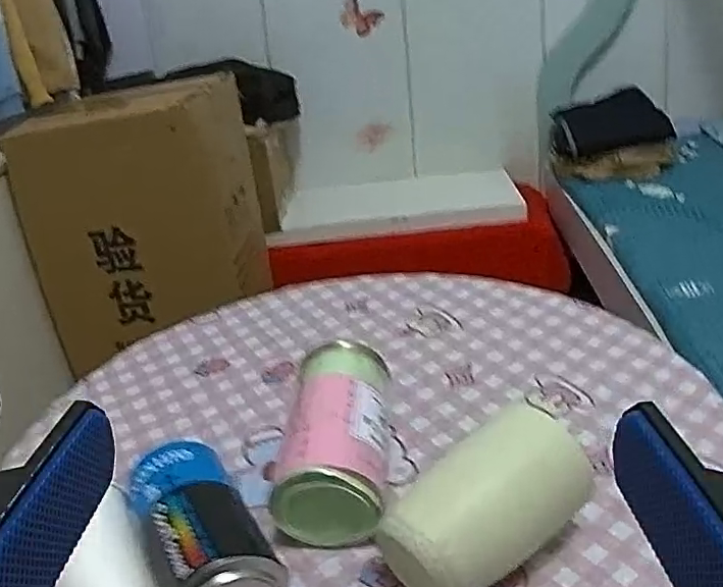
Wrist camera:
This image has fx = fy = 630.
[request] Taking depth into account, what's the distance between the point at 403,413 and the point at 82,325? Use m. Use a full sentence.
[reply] The segment joining the point at 403,413 and the point at 82,325 has a length of 1.049 m.
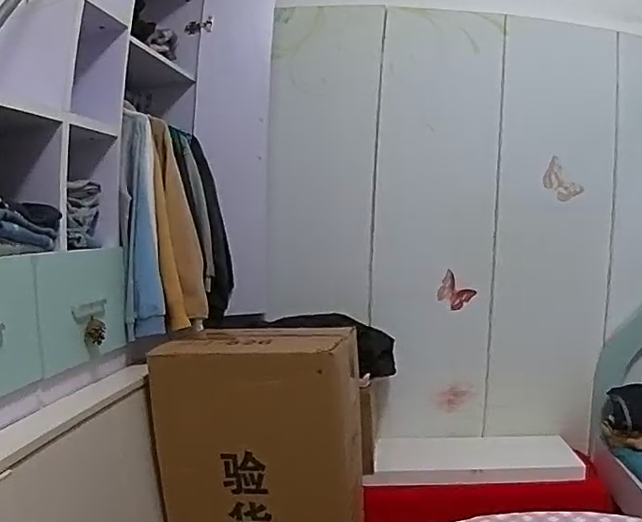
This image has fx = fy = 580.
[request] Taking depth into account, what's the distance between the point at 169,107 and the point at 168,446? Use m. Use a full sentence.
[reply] The segment joining the point at 169,107 and the point at 168,446 has a length of 1.120 m.
